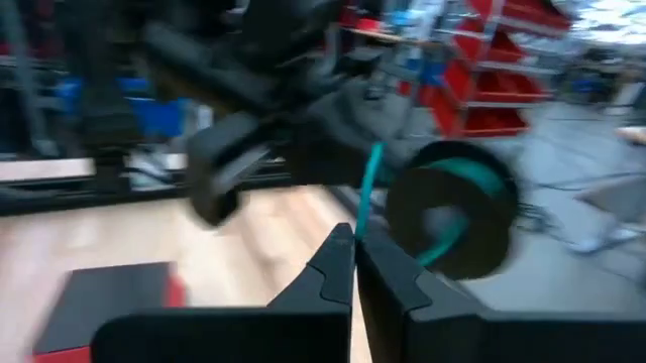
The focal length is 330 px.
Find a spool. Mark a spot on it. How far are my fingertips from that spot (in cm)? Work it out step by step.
Where the fingertips would meet: pixel (356, 238), depth ~ 10.9 cm
Spool: pixel (456, 183), depth ~ 14.6 cm
Forward = object depth - fingertip depth = 14.6 - 10.9 = 3.7 cm
Right of the fingertips ~ 4.9 cm
Down from the fingertips ~ -1.9 cm
Total distance = sqrt(forward**2 + right**2 + down**2) = sqrt(3.7**2 + 4.9**2 + (-1.9)**2) = 6.4 cm
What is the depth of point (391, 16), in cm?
383.2
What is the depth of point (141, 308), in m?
0.290
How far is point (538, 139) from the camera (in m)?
4.082
